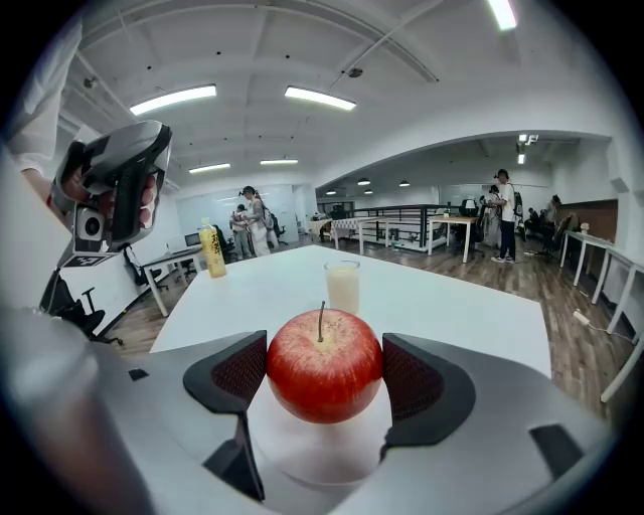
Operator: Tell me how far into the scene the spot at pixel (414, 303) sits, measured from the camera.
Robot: 0.8 feet
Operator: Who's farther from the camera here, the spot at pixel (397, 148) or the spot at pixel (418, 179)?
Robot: The spot at pixel (418, 179)
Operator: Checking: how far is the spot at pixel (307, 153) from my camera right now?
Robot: 17.3 feet
